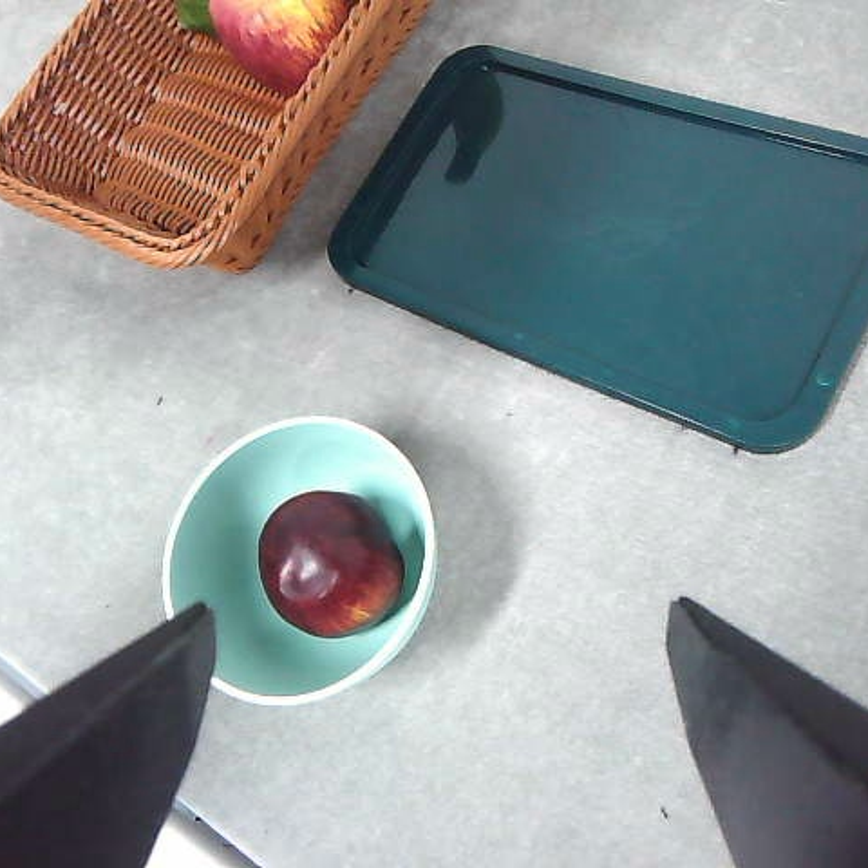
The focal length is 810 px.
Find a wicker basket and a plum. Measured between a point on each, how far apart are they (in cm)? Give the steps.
Wicker basket: at (183, 136), depth ≈ 50.6 cm
Plum: at (331, 563), depth ≈ 32.8 cm
Gap across the image ≈ 26.2 cm
Depth gap = 50.6 − 32.8 = 17.8 cm
Distance = √(gap across the image² + depth gap²) = √(26.2² + 17.8²) = 31.7 cm
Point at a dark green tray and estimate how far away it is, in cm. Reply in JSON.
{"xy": [635, 237], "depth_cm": 40.4}
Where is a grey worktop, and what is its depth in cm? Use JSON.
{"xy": [608, 599], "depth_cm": 34.9}
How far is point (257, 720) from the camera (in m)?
0.373
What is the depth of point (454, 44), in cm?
48.7
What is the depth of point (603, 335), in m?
0.390
